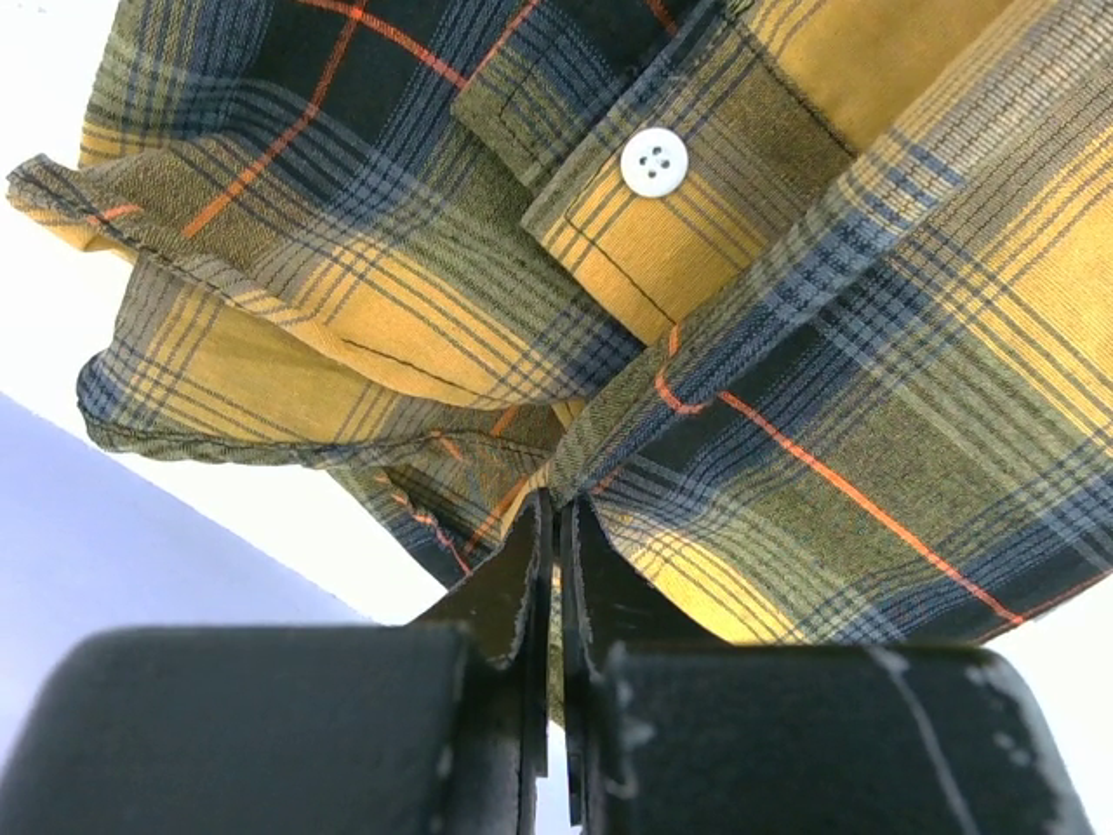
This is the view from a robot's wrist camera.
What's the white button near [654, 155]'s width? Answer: 1.3 centimeters, roughly.
